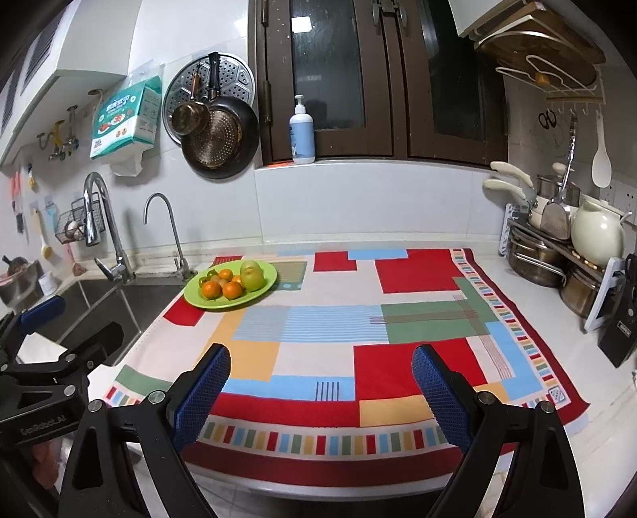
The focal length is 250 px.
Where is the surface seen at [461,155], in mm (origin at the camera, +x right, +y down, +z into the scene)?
(425, -318, 606)

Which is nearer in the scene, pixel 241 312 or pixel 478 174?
pixel 241 312

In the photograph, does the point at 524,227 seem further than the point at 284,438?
Yes

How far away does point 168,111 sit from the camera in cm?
53.3

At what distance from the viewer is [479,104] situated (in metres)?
0.531

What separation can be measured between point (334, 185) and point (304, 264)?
0.717 feet

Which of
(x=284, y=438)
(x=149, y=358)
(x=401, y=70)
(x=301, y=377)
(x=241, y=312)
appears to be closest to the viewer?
(x=284, y=438)

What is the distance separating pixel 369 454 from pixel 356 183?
0.576 metres

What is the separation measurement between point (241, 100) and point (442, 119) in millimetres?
553

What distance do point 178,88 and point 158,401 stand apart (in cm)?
78.3

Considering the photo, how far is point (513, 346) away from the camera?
29.9 centimetres

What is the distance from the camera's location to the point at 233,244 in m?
0.698

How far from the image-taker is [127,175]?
57.9 cm

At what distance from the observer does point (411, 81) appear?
534 millimetres

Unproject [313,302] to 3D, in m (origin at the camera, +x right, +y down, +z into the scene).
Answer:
(-0.010, 0.085, 0.478)

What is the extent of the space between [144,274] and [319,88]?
0.797 meters

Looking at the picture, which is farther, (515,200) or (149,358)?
(515,200)

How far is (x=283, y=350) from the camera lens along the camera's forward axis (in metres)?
0.358

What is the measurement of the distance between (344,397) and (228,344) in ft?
0.686

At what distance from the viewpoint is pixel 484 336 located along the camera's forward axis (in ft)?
1.104

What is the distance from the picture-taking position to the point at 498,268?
0.556m

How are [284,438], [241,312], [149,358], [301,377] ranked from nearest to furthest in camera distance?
[284,438] → [301,377] → [149,358] → [241,312]

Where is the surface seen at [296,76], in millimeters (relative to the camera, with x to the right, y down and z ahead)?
(-63, -525, 566)
